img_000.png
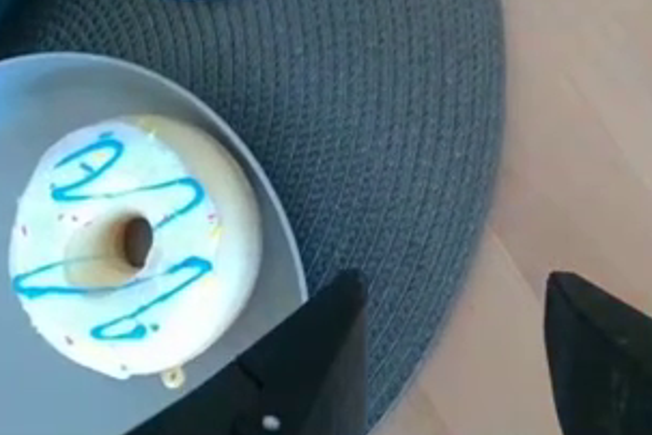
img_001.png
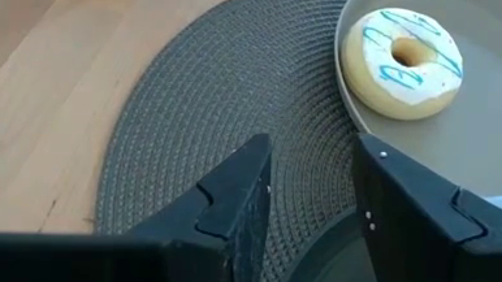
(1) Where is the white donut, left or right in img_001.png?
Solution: right
